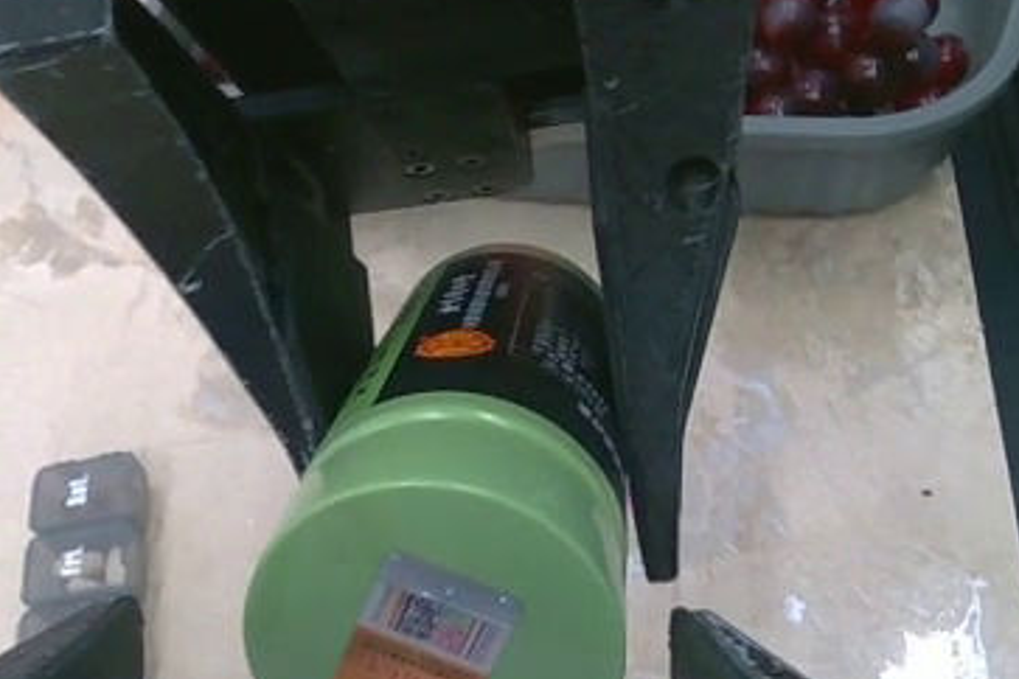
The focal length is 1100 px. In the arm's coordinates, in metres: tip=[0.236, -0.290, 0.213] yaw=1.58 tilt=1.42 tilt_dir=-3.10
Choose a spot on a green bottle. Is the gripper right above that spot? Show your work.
Green bottle: pixel (436, 599)
Spot straight below the gripper: (403, 641)
Error right in the image ≈ 0.008 m
Error up in the image ≈ 0.000 m
Image right, in the arm's axes = (cos(yaw), sin(yaw)) = (cos(1.58), sin(1.58)) = (-0.009, 1.000)
Image up, in the arm's axes = (-sin(yaw), cos(yaw)) = (-1.000, -0.009)
Move = error right · image right + error up · image up = 0.008 · (-0.009, 1.000) + 0.000 · (-1.000, -0.009) = (0.000, 0.008) m
Goal = tip + move = (0.236, -0.290) + (0.000, 0.008) = (0.236, -0.282) m
Length of the move = √(0.000² + 0.008²) = 0.008 m
Lined up (within 0.02 m)? 0.008 < 0.02, so yes
